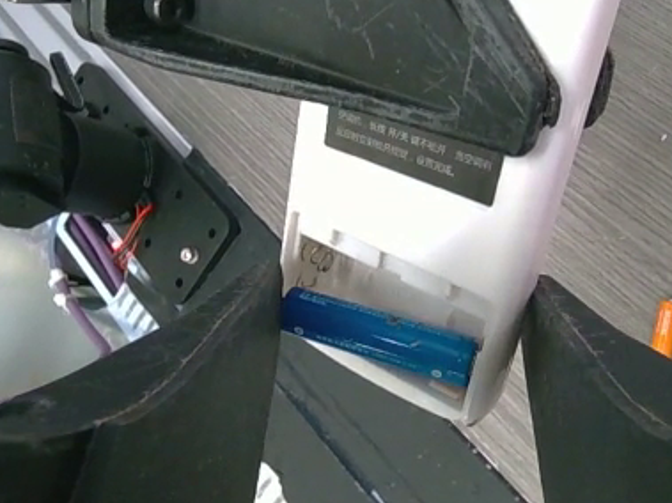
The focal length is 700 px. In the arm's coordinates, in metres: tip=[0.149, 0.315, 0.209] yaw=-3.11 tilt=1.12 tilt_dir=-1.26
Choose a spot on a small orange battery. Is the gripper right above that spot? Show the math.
Small orange battery: at (669, 317)
Going straight down, the gripper lands at: (401, 285)
Offset right in the picture ≈ 0.024 m
Offset up in the picture ≈ -0.006 m
Picture right, in the arm's axes = (cos(yaw), sin(yaw)) = (cos(-3.11), sin(-3.11)) = (-1.000, -0.032)
Picture up, in the arm's axes = (-sin(yaw), cos(yaw)) = (0.032, -1.000)
Move = offset right × picture right + offset up × picture up = 0.024 × (-1.000, -0.032) + (-0.006) × (0.032, -1.000) = (-0.024, 0.005) m
Target = tip + move = (0.149, 0.315) + (-0.024, 0.005) = (0.125, 0.320) m
Length of the move = √((-0.024)² + 0.005²) = 0.025 m
Lined up (within 0.02 m)? 0.025 ≥ 0.02, so no
